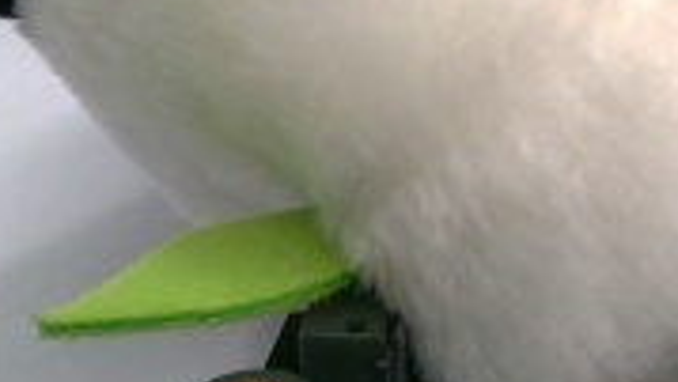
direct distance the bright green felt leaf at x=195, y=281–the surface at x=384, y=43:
31 millimetres
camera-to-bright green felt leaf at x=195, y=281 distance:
86 millimetres
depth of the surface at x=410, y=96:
78 millimetres
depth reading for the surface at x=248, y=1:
96 millimetres
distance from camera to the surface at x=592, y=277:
78 millimetres
